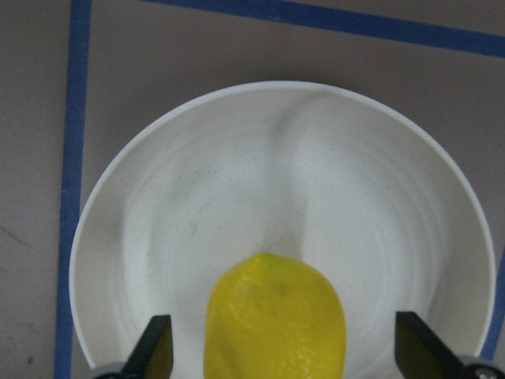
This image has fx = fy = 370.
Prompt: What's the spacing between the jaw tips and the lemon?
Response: About 2.6cm.

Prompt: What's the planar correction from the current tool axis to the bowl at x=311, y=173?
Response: Move 1.7cm to the right and 6.3cm up to align with the bowl.

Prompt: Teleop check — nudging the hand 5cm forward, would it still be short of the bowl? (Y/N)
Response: N.

